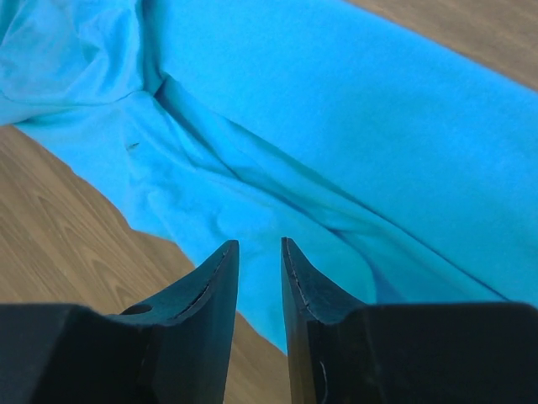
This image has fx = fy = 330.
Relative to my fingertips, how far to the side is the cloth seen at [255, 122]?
Left 0.4 centimetres.
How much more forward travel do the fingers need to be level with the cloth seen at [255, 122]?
~9.7 centimetres.
